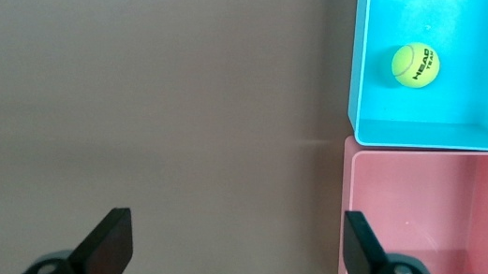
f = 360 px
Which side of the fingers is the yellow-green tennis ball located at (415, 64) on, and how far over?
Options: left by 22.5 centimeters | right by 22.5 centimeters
right by 22.5 centimeters
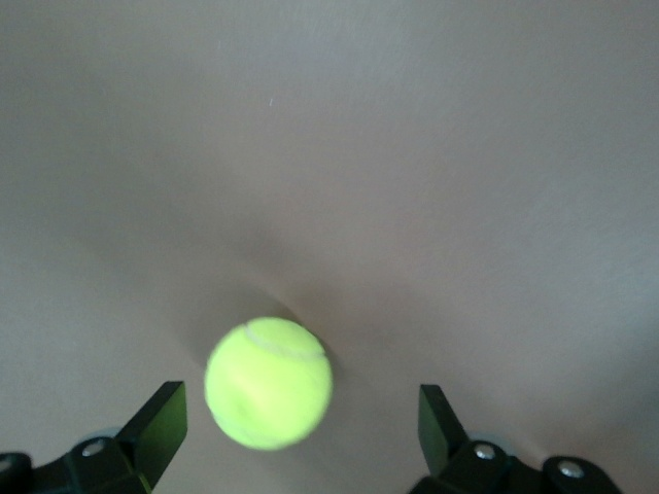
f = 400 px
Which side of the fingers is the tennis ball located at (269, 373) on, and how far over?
left by 1.9 centimeters
